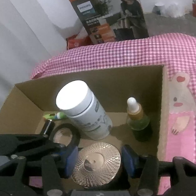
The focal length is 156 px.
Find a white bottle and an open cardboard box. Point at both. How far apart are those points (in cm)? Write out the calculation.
White bottle: pixel (84, 111), depth ≈ 20.6 cm
Open cardboard box: pixel (111, 79), depth ≈ 21.6 cm
Offset in the image plane ≈ 5.7 cm
Depth offset = 21.6 − 20.6 = 1.0 cm
Total distance = √(offset in the image plane² + depth offset²) = √(5.7² + 1.0²) = 5.8 cm
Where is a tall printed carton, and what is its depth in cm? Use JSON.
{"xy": [111, 17], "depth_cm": 89.0}
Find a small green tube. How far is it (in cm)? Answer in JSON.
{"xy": [53, 116], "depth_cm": 32.9}
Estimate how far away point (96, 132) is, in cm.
24.8
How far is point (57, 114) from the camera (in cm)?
32.6
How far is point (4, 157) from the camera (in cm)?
12.7
